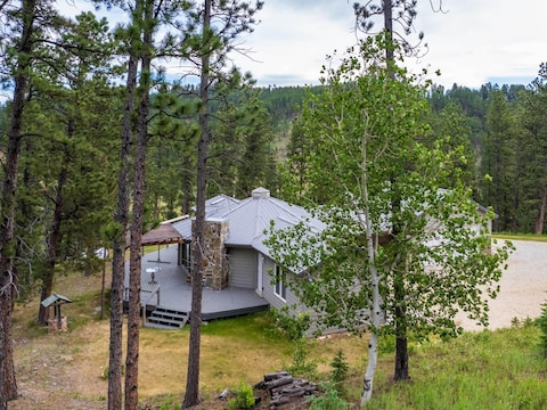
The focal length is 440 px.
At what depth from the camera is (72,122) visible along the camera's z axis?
1386 centimetres

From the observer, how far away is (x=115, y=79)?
7991mm

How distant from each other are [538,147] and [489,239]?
28.8 metres

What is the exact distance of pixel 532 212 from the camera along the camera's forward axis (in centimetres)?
3030

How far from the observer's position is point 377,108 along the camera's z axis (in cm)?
554

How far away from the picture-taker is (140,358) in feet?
37.6

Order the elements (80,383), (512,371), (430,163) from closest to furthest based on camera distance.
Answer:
1. (430,163)
2. (512,371)
3. (80,383)

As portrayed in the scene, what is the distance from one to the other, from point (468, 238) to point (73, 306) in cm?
1570

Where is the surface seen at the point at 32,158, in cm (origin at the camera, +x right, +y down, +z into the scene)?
(-663, -128, 1250)

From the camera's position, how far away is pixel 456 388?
6.17 m

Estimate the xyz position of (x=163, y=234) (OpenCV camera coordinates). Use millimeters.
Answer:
(-4092, 1088, 16638)

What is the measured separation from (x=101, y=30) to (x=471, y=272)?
6.40 meters

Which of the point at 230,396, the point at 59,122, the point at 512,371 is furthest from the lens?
the point at 59,122

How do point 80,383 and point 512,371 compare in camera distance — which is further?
point 80,383

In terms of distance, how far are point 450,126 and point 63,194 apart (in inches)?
1010

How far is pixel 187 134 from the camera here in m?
6.49

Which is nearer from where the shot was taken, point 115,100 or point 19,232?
point 115,100

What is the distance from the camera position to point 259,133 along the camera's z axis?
27.8m

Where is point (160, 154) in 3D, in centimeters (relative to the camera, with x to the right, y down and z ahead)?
(-822, -370, 3242)

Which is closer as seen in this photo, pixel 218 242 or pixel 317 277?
pixel 317 277

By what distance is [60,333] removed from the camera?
14074mm

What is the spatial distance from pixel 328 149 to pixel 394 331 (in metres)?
2.62

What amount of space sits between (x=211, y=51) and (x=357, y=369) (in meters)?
6.71
